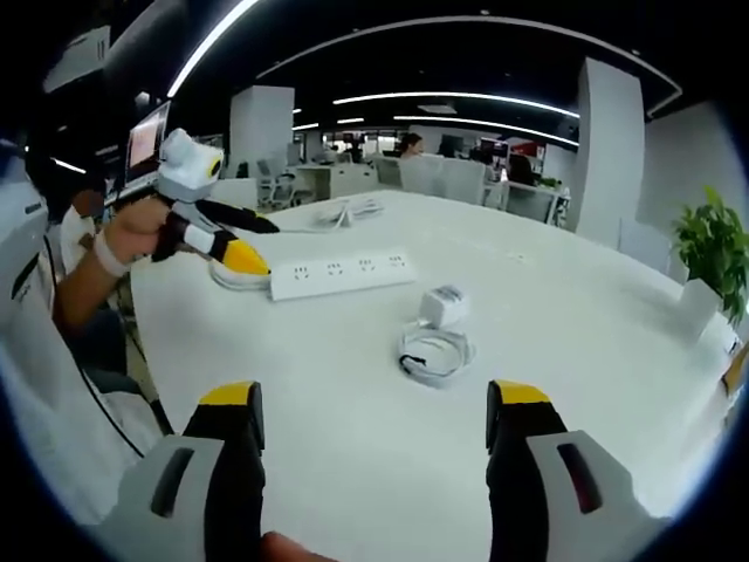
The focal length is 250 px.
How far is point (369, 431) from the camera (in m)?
0.161
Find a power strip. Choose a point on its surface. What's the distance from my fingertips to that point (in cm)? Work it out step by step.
Where the fingertips would meet: pixel (394, 380), depth ≈ 12.8 cm
Power strip: pixel (316, 278), depth ≈ 31.8 cm
Ahead = object depth - fingertip depth = 31.8 - 12.8 = 19.0 cm
Right of the fingertips ≈ -8.7 cm
Down from the fingertips ≈ -5.7 cm
Distance = √(ahead² + right² + down²) = √(19.0² + (-8.7)² + (-5.7)²) = 21.7 cm
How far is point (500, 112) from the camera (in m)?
3.725
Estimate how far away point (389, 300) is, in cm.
32.2
